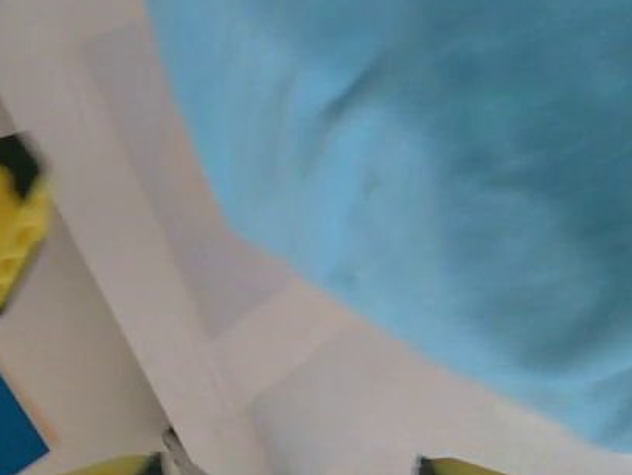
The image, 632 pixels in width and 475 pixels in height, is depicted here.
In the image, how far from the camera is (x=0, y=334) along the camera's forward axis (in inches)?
25.46

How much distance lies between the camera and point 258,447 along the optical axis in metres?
0.519

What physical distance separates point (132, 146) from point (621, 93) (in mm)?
316

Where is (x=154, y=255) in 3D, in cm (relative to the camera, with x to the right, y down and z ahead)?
(-12.6, 1.4, 47.1)

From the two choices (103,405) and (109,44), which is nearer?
(109,44)

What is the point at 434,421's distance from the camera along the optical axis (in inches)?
11.41

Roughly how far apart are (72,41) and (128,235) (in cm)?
16.4

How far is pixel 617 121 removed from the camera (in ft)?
0.475

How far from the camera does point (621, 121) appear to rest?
0.144m

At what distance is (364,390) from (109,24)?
244mm

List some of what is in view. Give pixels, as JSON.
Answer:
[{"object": "shirt", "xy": [488, 126]}]

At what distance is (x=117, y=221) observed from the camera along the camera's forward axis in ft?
1.624

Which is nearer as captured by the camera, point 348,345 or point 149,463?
point 149,463

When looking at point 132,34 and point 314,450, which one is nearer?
point 132,34

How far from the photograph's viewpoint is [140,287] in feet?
1.774

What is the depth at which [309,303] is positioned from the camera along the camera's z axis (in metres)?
0.325

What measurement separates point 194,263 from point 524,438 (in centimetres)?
24.5

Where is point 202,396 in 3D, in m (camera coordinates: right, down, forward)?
(-0.108, 0.151, 0.568)
